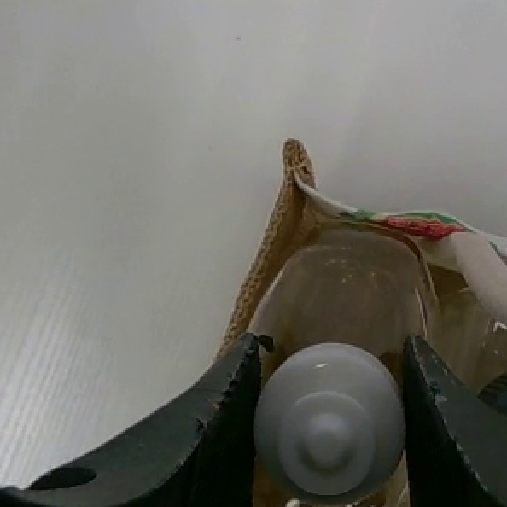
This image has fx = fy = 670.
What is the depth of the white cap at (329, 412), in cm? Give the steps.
Actual span ≈ 3.0 cm
Endpoints: (329, 343), (329, 504)
Span in the image = 504 - 343 = 161 px
Depth = focal length × actual span / span in the image = 670 × 3.0 / 161 = 12.5 cm
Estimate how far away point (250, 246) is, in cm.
33.1
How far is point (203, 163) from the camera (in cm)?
33.6
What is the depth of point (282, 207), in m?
0.175
